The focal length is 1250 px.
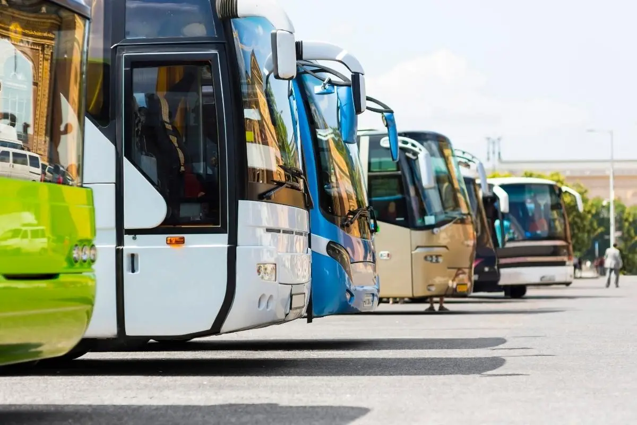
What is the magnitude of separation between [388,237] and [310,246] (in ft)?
28.6

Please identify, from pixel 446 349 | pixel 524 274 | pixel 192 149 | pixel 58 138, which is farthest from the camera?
pixel 524 274

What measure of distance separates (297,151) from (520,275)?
21236 millimetres

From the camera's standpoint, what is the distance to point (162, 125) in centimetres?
994

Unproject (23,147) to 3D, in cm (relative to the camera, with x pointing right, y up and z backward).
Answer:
(-160, 35, -673)

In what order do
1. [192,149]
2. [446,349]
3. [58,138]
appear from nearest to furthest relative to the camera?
[58,138]
[192,149]
[446,349]

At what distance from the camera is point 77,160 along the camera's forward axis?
732cm

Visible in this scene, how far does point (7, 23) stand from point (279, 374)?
4565mm

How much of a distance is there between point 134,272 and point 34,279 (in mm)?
3151

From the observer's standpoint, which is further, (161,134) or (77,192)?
(161,134)

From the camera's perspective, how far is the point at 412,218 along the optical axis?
2142cm

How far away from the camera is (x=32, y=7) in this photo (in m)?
6.82

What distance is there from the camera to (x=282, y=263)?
10.2m

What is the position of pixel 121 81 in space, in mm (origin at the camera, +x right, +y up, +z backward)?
(-1580, 1056, -10008)

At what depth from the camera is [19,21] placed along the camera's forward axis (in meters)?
6.73

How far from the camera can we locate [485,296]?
37.8 metres

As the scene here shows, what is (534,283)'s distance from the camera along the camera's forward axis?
103 feet

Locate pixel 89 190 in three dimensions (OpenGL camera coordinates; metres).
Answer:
(-1.36, 0.13, -7.38)

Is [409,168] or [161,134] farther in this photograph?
[409,168]

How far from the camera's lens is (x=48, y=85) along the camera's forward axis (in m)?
7.09

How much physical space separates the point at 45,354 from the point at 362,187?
820 centimetres

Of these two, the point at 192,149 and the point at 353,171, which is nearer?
the point at 192,149

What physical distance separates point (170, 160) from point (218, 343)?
5.60m
